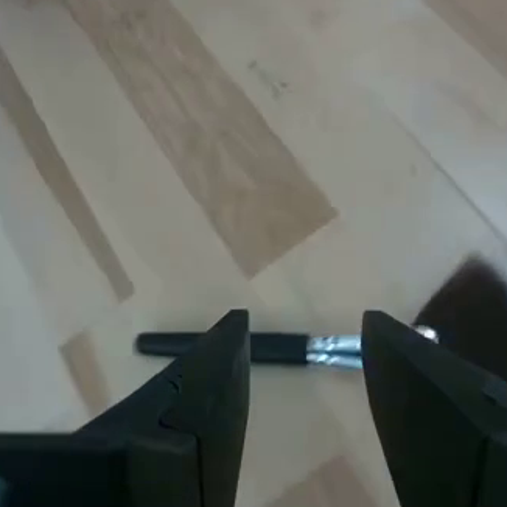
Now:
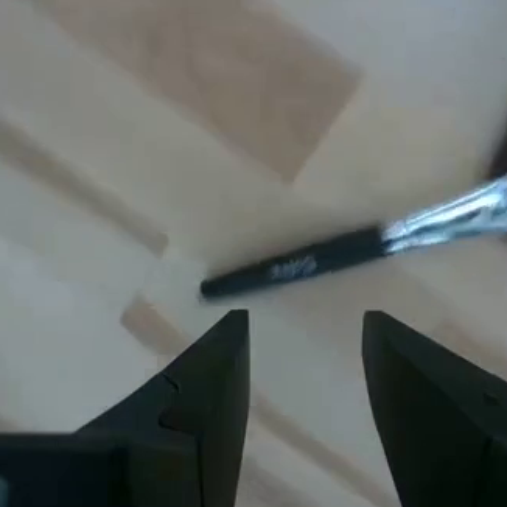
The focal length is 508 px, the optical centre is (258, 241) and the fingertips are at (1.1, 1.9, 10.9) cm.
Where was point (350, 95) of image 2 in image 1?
[323, 225]
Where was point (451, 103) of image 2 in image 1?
[401, 255]
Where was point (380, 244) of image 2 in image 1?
[306, 351]
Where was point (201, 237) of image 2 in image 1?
[161, 299]
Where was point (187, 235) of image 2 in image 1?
[150, 294]
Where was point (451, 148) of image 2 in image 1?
[392, 290]
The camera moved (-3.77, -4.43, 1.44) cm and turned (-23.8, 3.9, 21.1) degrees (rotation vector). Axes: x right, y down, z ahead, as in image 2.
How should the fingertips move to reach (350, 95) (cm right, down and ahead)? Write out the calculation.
In image 1: (323, 225)
Lens distortion: small
Corrected for the turn = (323, 225) rotated by (23.8, -3.9, -21.1) degrees = (241, -16)
Disparity in y = -16 - 95 = -111 px
Pixels from centre = -16 - 241 = -257 px
Depth = (focal length * move down - pixels from centre * move ahead) / disparity = (508 * (-4.43) - (-257) * 1.44) / (-111) = (-2250.44 - (-370.08)) / (-111) = -1880.36 / (-111) = 16.9 cm
Right of the camera = (x - centre x) * depth / focal length = (350 - 258) * 16.9 / 508 = 3.1 cm
Down from the camera = (y - centre y) * depth / focal length = (95 - 241) * 16.9 / 508 = -4.9 cm
From the fingertips = (right, down, depth) - fingertips = (3.1, -4.9, 16.9) - (1.1, 1.9, 10.9) = (2.0, -6.8, 6.0) cm
If I closed now, would that point be between the fingertips? no
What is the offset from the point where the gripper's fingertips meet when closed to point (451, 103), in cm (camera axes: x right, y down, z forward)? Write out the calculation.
In image 1: (401, 255)
Lens distortion: small
Corrected for the turn = (401, 255) rotated by (23.8, -3.9, -21.1) degrees = (331, -13)
Disparity in x = 331 - 451 = -120 px
Pixels from centre = 331 - 258 = 73 px
Depth = (focal length * move right - pixels from centre * move ahead) / disparity = (508 * (-3.77) - 73 * 1.44) / (-120) = (-1915.16 - 105.12) / (-120) = -2020.28 / (-120) = 16.8 cm
Right of the camera = (x - centre x) * depth / focal length = (451 - 258) * 16.8 / 508 = 6.4 cm
Down from the camera = (y - centre y) * depth / focal length = (103 - 241) * 16.8 / 508 = -4.6 cm
From the fingertips = (right, down, depth) - fingertips = (6.4, -4.6, 16.8) - (1.1, 1.9, 10.9) = (5.3, -6.5, 5.9) cm
If I closed now, would that point be between the fingertips? no
